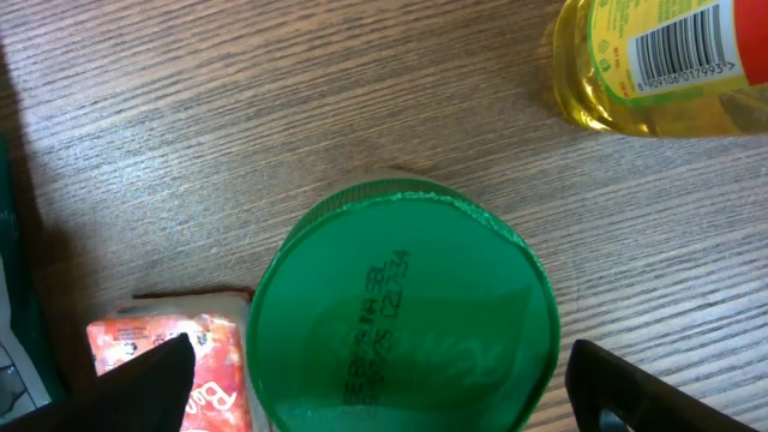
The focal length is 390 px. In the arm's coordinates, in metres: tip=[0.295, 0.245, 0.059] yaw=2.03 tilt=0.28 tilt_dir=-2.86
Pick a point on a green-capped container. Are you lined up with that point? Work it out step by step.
Green-capped container: at (408, 313)
Going straight down, the gripper lands at: (379, 358)
Gap right in the image ≈ 0.005 m
Gap up in the image ≈ 0.017 m
Image right, in the arm's axes = (cos(yaw), sin(yaw)) = (cos(2.03), sin(2.03)) = (-0.443, 0.896)
Image up, in the arm's axes = (-sin(yaw), cos(yaw)) = (-0.896, -0.443)
Move = gap right × image right + gap up × image up = 0.005 × (-0.443, 0.896) + 0.017 × (-0.896, -0.443) = (-0.017, -0.003) m
Goal = tip + move = (0.295, 0.245) + (-0.017, -0.003) = (0.278, 0.242) m
Length of the move = √((-0.017)² + (-0.003)²) = 0.017 m
Lined up (within 0.02 m)? 0.017 < 0.02, so yes
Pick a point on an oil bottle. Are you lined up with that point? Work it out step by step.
Oil bottle: at (654, 66)
Going straight down, the gripper lands at: (379, 358)
Gap right in the image ≈ 0.074 m
Gap up in the image ≈ 0.073 m
Image right, in the arm's axes = (cos(yaw), sin(yaw)) = (cos(2.03), sin(2.03)) = (-0.443, 0.896)
Image up, in the arm's axes = (-sin(yaw), cos(yaw)) = (-0.896, -0.443)
Move = gap right × image right + gap up × image up = 0.074 × (-0.443, 0.896) + 0.073 × (-0.896, -0.443) = (-0.098, 0.034) m
Goal = tip + move = (0.295, 0.245) + (-0.098, 0.034) = (0.197, 0.279) m
Length of the move = √((-0.098)² + 0.034²) = 0.104 m
Lined up (within 0.02 m)? 0.104 ≥ 0.02, so no
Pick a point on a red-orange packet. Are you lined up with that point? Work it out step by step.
Red-orange packet: at (219, 375)
Going straight down, the gripper lands at: (379, 358)
Gap right in the image ≈ -0.056 m
Gap up in the image ≈ -0.030 m
Image right, in the arm's axes = (cos(yaw), sin(yaw)) = (cos(2.03), sin(2.03)) = (-0.443, 0.896)
Image up, in the arm's axes = (-sin(yaw), cos(yaw)) = (-0.896, -0.443)
Move = gap right × image right + gap up × image up = -0.056 × (-0.443, 0.896) + (-0.030) × (-0.896, -0.443) = (0.052, -0.037) m
Goal = tip + move = (0.295, 0.245) + (0.052, -0.037) = (0.347, 0.208) m
Length of the move = √(0.052² + (-0.037)²) = 0.064 m
Lined up (within 0.02 m)? 0.064 ≥ 0.02, so no
